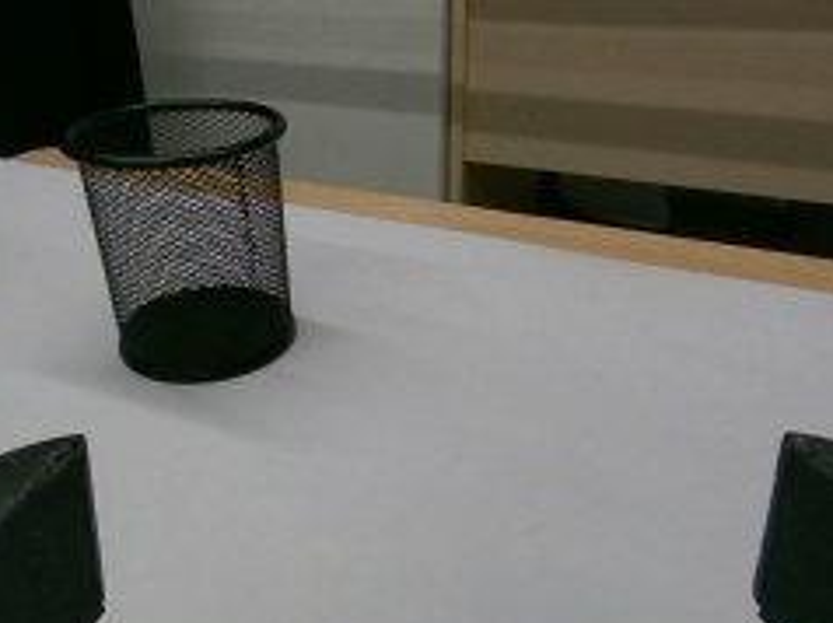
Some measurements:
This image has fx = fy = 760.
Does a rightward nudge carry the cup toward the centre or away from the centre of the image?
Toward the centre.
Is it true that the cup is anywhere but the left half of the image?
No.
